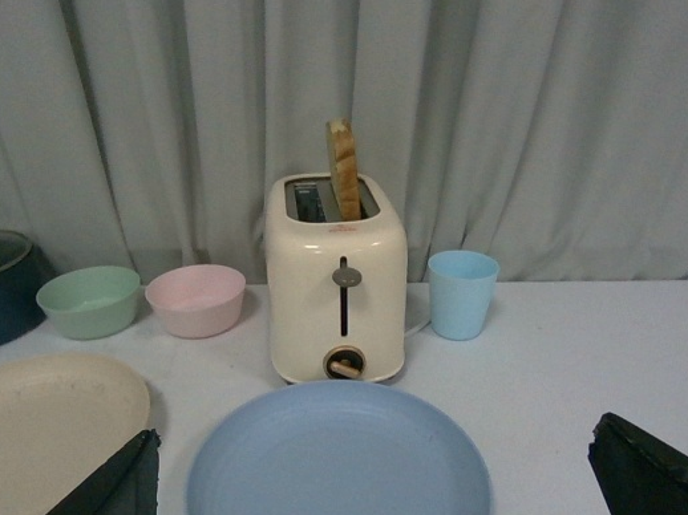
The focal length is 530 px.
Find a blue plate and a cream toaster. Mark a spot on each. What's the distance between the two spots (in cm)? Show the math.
Blue plate: at (338, 494), depth ≈ 40.9 cm
Cream toaster: at (338, 274), depth ≈ 44.3 cm
Offset across the image ≈ 17.3 cm
Depth offset = 44.3 − 40.9 = 3.4 cm
Straight-line distance = √(offset across the image² + depth offset²) = √(17.3² + 3.4²) = 17.6 cm
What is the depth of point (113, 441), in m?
0.462
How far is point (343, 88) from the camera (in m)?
0.584
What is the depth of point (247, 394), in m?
0.532
